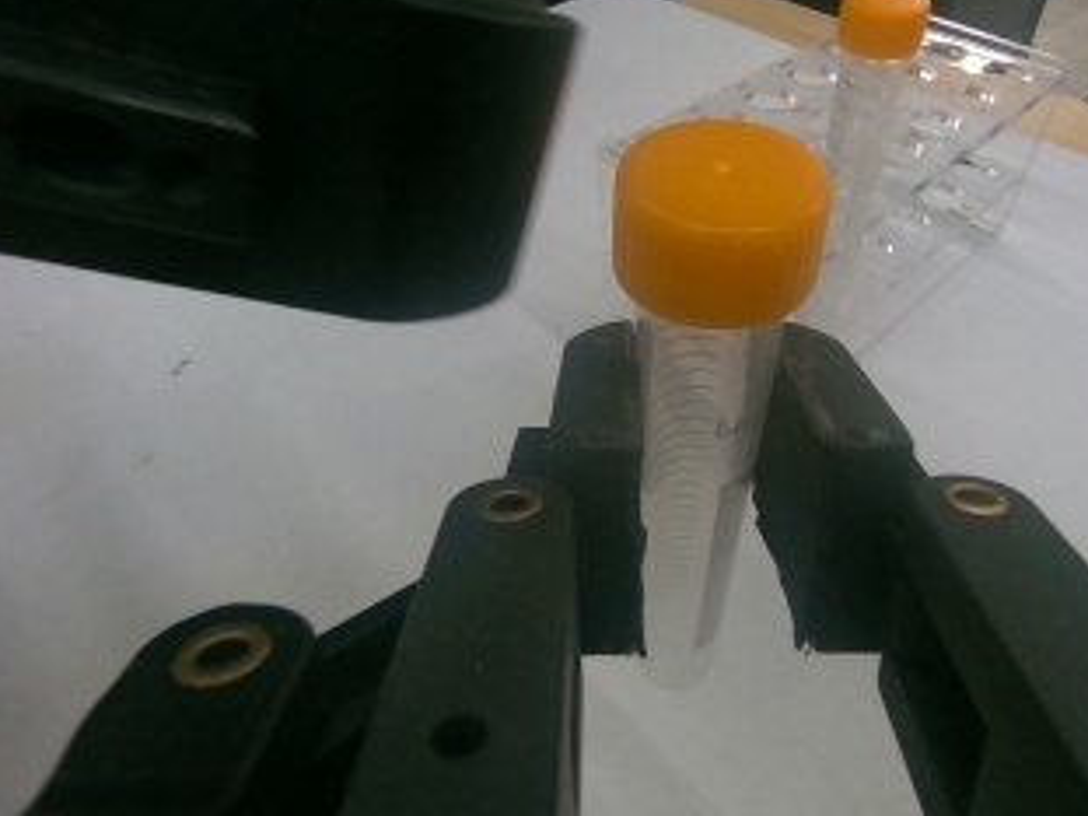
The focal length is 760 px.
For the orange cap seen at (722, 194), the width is 2 cm.
